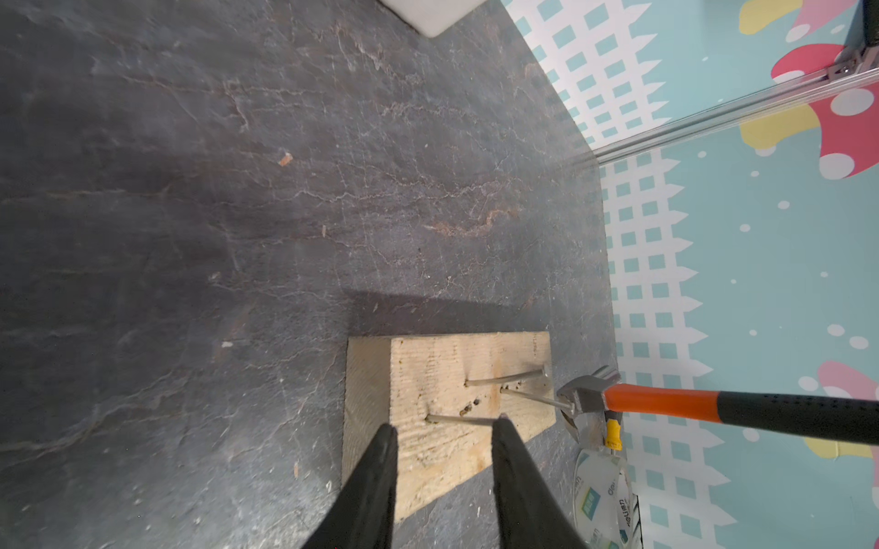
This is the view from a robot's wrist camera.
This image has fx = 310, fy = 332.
Question: To grab the wooden block at column 407, row 374, do I steer left or right?
Answer: Left

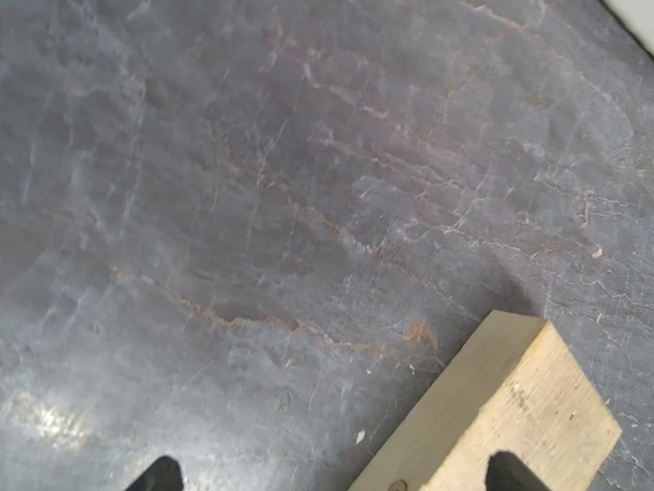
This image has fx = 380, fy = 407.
Question: To grab the wooden block at column 513, row 397, do I steer left or right?
Answer: Right

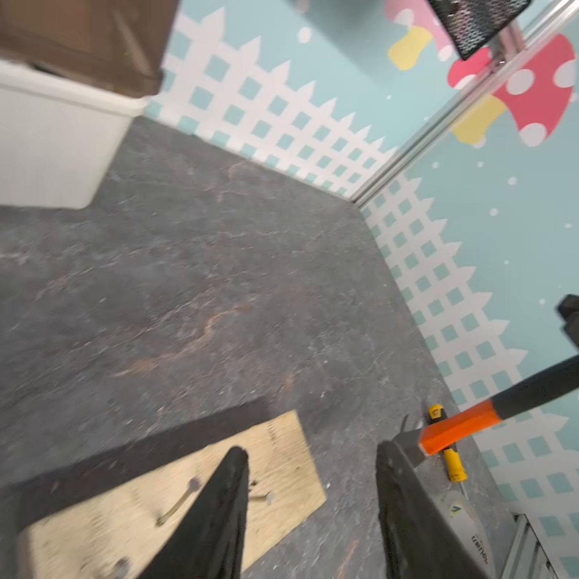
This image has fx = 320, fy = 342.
Question: To grab the wooden block at column 73, row 545, do I steer left or right?
Answer: Left

